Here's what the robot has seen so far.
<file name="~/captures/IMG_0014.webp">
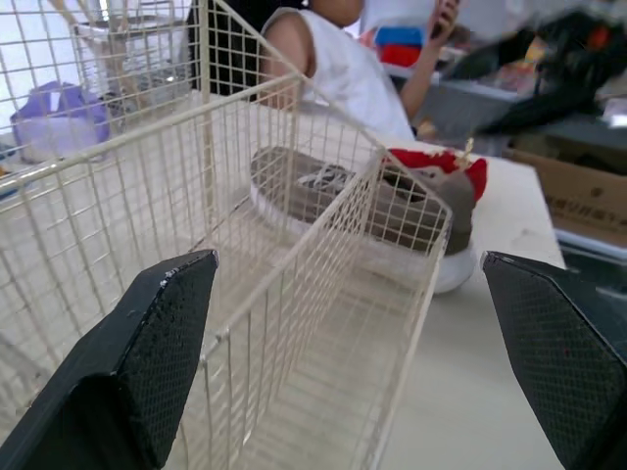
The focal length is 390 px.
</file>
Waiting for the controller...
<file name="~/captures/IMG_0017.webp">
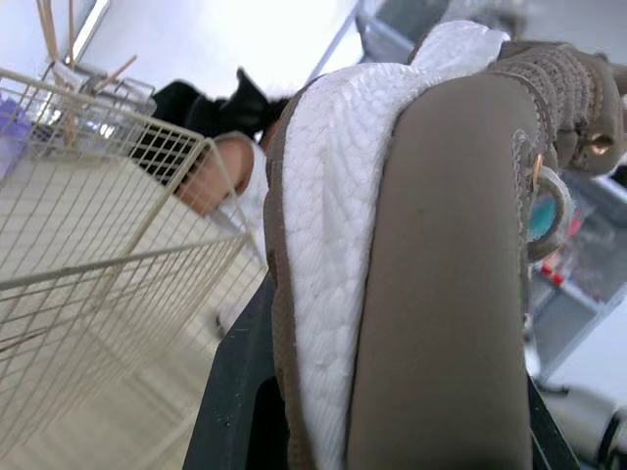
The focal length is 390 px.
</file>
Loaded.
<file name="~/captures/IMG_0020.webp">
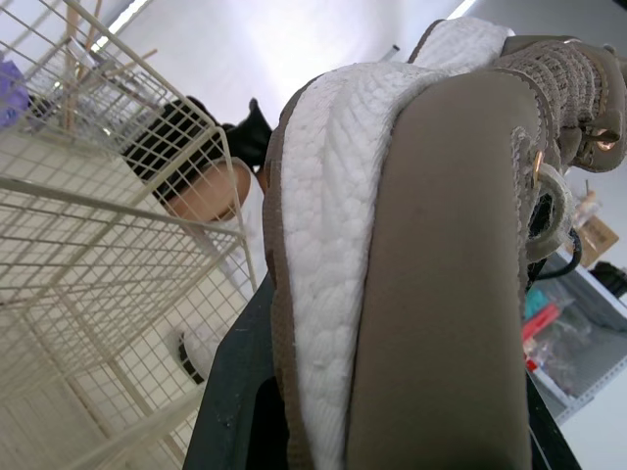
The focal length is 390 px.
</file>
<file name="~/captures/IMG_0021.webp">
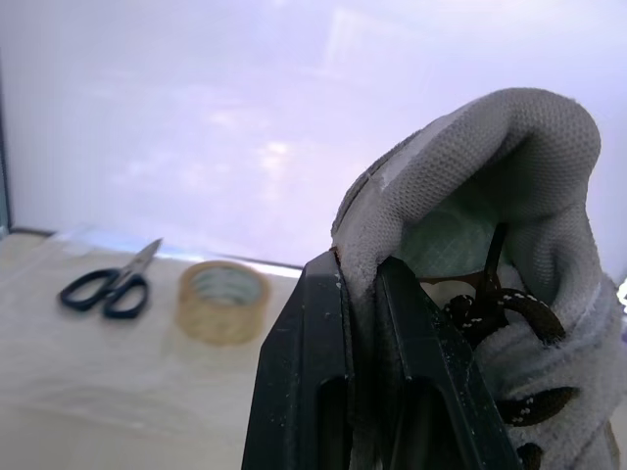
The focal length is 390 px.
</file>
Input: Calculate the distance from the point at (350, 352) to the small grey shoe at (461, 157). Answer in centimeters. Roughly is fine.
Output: 4
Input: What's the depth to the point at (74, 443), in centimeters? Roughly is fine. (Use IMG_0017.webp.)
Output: 28
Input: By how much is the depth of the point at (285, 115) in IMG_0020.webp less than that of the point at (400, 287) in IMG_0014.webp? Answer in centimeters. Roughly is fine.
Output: 30
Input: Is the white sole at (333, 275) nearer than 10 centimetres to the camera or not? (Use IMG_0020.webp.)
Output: Yes
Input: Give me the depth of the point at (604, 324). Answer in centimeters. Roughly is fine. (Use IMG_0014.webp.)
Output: 6
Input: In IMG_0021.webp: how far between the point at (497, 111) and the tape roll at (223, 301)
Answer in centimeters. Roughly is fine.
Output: 38
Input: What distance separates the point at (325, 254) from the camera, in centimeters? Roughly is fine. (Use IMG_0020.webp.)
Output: 6
